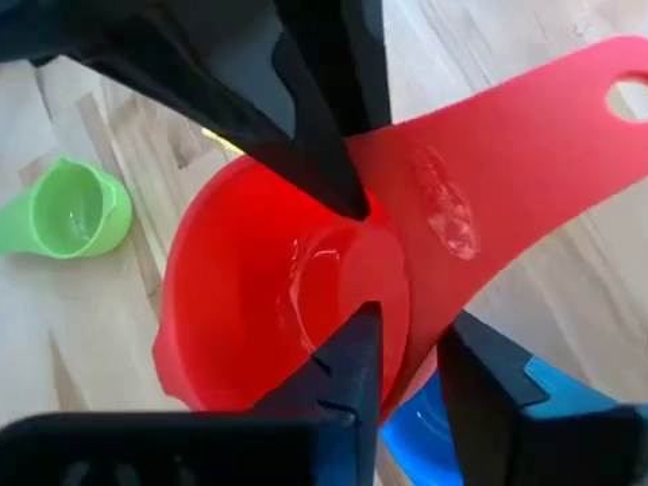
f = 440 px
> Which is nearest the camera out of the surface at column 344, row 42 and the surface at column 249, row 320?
the surface at column 344, row 42
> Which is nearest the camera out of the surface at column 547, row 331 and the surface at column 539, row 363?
the surface at column 539, row 363
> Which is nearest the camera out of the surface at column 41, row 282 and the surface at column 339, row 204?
the surface at column 339, row 204
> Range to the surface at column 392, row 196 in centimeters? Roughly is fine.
9 centimetres
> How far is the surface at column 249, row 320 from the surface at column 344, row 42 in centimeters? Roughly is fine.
9 centimetres
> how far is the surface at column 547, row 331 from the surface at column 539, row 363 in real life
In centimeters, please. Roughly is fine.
18 centimetres
